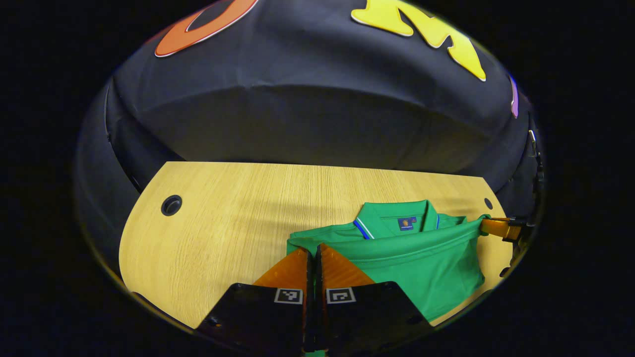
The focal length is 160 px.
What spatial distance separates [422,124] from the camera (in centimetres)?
23.3

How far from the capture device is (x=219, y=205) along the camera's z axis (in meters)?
0.22

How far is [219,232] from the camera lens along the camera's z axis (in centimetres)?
19.0

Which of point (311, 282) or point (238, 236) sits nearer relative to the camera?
point (311, 282)

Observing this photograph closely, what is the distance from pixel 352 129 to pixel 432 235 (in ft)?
0.77

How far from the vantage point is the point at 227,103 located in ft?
0.68

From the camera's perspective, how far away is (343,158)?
30.9 centimetres

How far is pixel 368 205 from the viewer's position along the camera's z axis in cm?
24.3

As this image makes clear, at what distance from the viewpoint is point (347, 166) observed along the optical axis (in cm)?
32.4

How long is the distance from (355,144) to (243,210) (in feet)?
0.76

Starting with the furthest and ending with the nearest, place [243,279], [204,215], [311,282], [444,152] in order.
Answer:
[444,152] > [204,215] > [243,279] > [311,282]

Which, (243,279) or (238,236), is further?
(238,236)

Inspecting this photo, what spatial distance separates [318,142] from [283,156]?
3.10 inches

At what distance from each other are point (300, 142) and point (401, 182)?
0.23 meters

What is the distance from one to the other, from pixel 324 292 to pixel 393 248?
14.5cm

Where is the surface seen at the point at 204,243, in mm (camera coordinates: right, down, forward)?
(-160, 100, 171)

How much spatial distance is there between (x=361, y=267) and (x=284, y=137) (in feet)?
0.85

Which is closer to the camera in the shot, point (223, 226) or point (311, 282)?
point (311, 282)

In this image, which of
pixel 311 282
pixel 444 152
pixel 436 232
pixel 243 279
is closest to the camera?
pixel 311 282

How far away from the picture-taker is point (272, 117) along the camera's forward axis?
0.774 ft

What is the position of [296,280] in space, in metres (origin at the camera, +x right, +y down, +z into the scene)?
(-0.013, 0.071, 0.083)

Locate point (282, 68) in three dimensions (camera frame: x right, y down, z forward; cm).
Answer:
(-5.0, -19.0, 17.3)

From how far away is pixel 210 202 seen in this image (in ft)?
0.74
